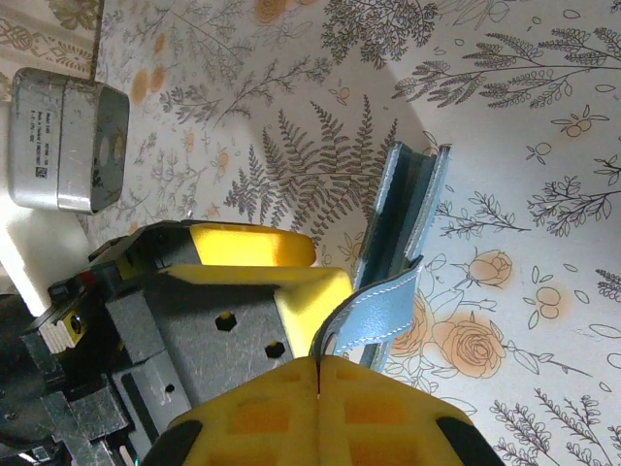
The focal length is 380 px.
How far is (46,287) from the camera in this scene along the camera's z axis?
0.437 ft

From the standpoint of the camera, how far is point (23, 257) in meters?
0.127

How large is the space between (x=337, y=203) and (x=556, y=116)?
12.1 centimetres

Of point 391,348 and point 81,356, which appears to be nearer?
point 81,356

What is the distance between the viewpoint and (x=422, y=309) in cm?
19.6

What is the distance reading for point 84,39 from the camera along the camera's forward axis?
559 millimetres

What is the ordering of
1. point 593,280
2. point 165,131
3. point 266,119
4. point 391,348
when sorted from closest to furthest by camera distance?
1. point 593,280
2. point 391,348
3. point 266,119
4. point 165,131

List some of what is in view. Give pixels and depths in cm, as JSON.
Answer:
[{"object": "floral table", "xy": [524, 116], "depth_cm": 17.0}]

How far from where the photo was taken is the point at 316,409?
0.218 ft

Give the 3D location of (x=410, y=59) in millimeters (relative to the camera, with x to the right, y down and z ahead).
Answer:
(54, -96, 208)

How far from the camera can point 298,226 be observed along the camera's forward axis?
256mm

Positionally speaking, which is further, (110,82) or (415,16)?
(110,82)

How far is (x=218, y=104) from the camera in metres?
0.323

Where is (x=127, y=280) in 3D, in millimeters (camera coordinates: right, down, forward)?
(-61, 15, 123)

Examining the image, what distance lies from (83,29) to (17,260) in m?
0.583

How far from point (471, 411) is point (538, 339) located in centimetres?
4.7

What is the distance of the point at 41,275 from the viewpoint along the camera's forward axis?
5.23 inches

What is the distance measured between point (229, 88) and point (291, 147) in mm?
96
